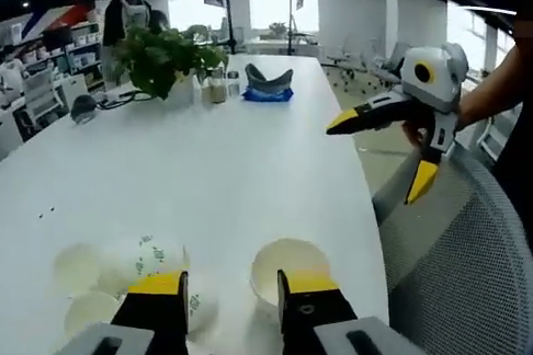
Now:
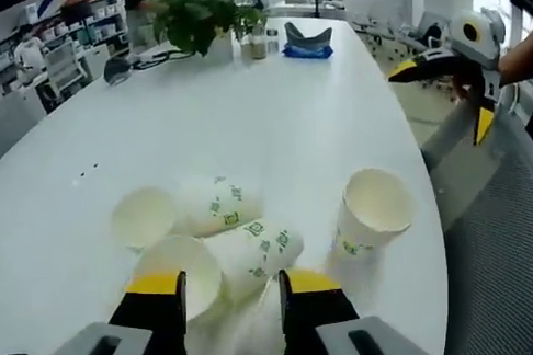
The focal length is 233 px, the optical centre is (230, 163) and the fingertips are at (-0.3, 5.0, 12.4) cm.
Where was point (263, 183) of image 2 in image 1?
[197, 241]
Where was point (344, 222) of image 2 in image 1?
[254, 291]
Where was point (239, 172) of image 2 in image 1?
[179, 230]
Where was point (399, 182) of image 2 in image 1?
[319, 251]
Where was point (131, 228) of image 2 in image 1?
[65, 279]
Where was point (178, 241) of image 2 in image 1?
[98, 298]
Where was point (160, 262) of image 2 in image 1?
[87, 313]
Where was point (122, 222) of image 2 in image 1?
[62, 272]
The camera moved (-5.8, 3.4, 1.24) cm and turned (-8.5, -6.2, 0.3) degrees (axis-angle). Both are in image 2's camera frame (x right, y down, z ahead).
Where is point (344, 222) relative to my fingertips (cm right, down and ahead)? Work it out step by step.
Same point in image 1: (254, 291)
Lens distortion: too large to triangulate
Depth ~ 18.3 cm
Right of the camera ~ 10.1 cm
Down from the camera ~ 5.3 cm
Offset = (right, down, depth) - fingertips = (10.1, 5.3, 18.3) - (-0.3, 5.0, 12.4) = (10.4, 0.3, 5.9) cm
Would the fingertips close on that exact spot? no
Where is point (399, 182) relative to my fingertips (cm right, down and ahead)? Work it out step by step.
Same point in image 1: (319, 251)
Lens distortion: too large to triangulate
Depth ~ 17.9 cm
Right of the camera ~ 16.2 cm
Down from the camera ~ 1.9 cm
Offset = (right, down, depth) - fingertips = (16.2, 1.9, 17.9) - (-0.3, 5.0, 12.4) = (16.5, -3.1, 5.5) cm
Would the fingertips close on that exact spot? no
